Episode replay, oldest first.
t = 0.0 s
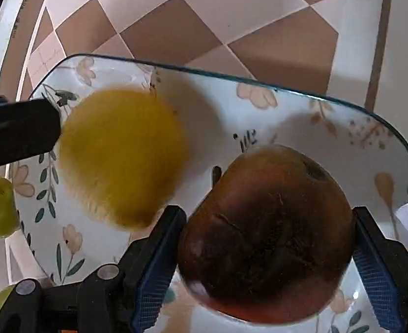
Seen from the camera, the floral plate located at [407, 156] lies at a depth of 0.10 metres.
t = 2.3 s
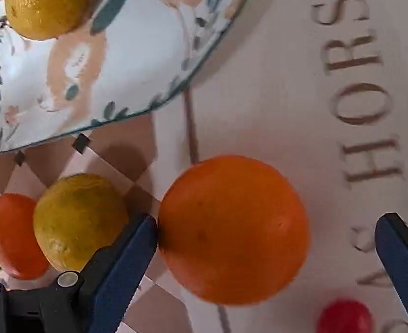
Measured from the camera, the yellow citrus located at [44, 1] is 0.14 metres away.
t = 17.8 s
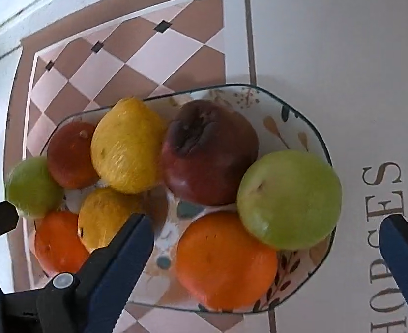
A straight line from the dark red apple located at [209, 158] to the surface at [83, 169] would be 0.12 metres long.
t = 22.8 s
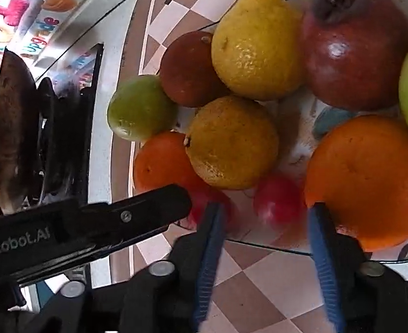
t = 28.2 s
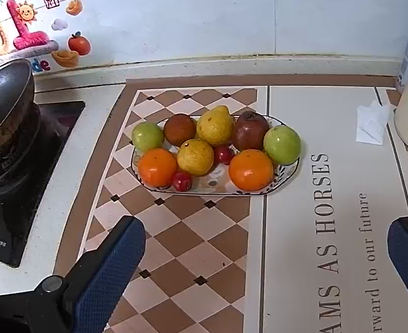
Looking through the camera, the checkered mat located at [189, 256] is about 0.43 metres away.
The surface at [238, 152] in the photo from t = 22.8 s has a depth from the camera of 0.17 metres.
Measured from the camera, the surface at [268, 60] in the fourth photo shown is 0.14 metres away.
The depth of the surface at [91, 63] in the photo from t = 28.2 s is 0.67 metres.
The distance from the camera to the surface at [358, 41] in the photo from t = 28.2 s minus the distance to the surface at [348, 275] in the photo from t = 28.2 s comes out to 0.15 metres.
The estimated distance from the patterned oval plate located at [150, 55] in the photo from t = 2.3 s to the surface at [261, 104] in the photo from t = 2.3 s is 0.07 metres.
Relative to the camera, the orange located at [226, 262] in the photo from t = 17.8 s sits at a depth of 0.17 metres.
